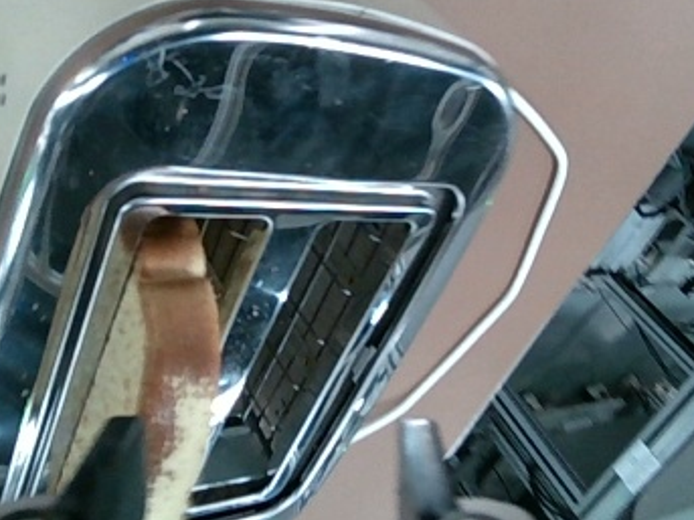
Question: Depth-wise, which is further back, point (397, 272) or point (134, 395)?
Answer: point (397, 272)

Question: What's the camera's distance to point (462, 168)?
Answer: roughly 23.6 centimetres

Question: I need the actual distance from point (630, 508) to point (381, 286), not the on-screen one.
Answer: roughly 126.2 centimetres

